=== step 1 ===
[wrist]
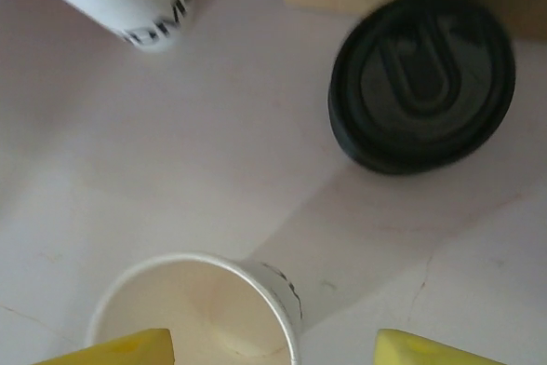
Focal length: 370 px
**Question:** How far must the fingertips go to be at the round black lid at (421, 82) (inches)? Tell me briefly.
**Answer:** I estimate 6.1 inches.

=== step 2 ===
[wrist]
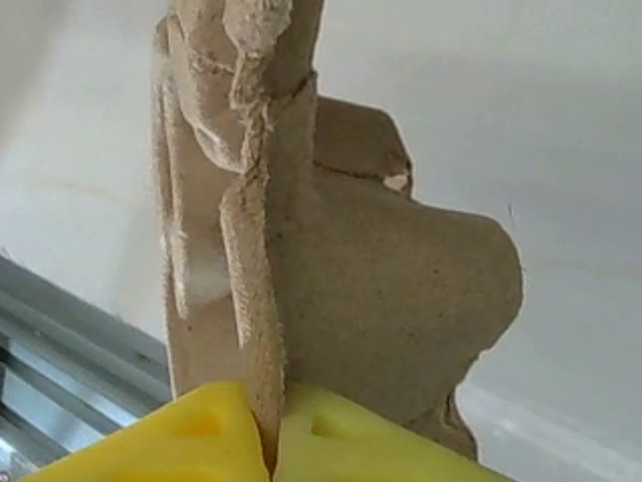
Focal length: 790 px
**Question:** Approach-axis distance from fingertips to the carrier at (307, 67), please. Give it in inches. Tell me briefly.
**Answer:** Approx. 0.6 inches.

